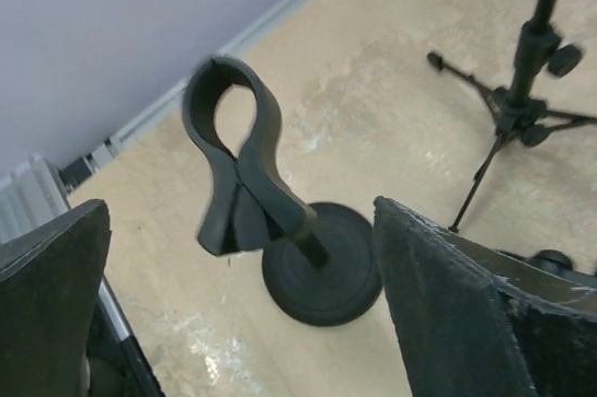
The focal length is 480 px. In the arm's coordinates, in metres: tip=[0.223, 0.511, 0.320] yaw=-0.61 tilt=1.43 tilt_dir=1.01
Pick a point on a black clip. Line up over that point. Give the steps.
Black clip: at (257, 215)
Spot straight below the gripper: (357, 382)
Offset right in the picture ≈ -0.011 m
Offset up in the picture ≈ 0.039 m
Picture right, in the arm's axes = (cos(yaw), sin(yaw)) = (cos(-0.61), sin(-0.61)) = (0.820, -0.573)
Picture up, in the arm's axes = (-sin(yaw), cos(yaw)) = (0.573, 0.820)
Move = offset right * picture right + offset up * picture up = -0.011 * (0.820, -0.573) + 0.039 * (0.573, 0.820) = (0.013, 0.038) m
New position = tip + move = (0.223, 0.511) + (0.013, 0.038) = (0.236, 0.549) m
Distance to move = sqrt(0.013^2 + 0.038^2) = 0.040 m
Lined up to begin with (within 0.02 m)? 0.040 >= 0.02, so no
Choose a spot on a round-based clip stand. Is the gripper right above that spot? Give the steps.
Round-based clip stand: at (319, 260)
Spot straight below the gripper: (357, 382)
Offset right in the picture ≈ -0.015 m
Offset up in the picture ≈ 0.090 m
Picture right, in the arm's axes = (cos(yaw), sin(yaw)) = (cos(-0.61), sin(-0.61)) = (0.820, -0.573)
Picture up, in the arm's axes = (-sin(yaw), cos(yaw)) = (0.573, 0.820)
Move = offset right * picture right + offset up * picture up = -0.015 * (0.820, -0.573) + 0.090 * (0.573, 0.820) = (0.039, 0.082) m
New position = tip + move = (0.223, 0.511) + (0.039, 0.082) = (0.262, 0.593) m
Distance to move = sqrt(0.039^2 + 0.082^2) = 0.091 m
Lined up (within 0.02 m)? 0.091 >= 0.02, so no
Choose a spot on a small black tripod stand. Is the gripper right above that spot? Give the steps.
Small black tripod stand: at (518, 112)
Spot straight below the gripper: (357, 382)
Offset right in the picture ≈ 0.156 m
Offset up in the picture ≈ 0.165 m
Picture right, in the arm's axes = (cos(yaw), sin(yaw)) = (cos(-0.61), sin(-0.61)) = (0.820, -0.573)
Picture up, in the arm's axes = (-sin(yaw), cos(yaw)) = (0.573, 0.820)
Move = offset right * picture right + offset up * picture up = 0.156 * (0.820, -0.573) + 0.165 * (0.573, 0.820) = (0.222, 0.046) m
New position = tip + move = (0.223, 0.511) + (0.222, 0.046) = (0.445, 0.557) m
Distance to move = sqrt(0.222^2 + 0.046^2) = 0.227 m
Lined up (within 0.02 m)? 0.227 >= 0.02, so no
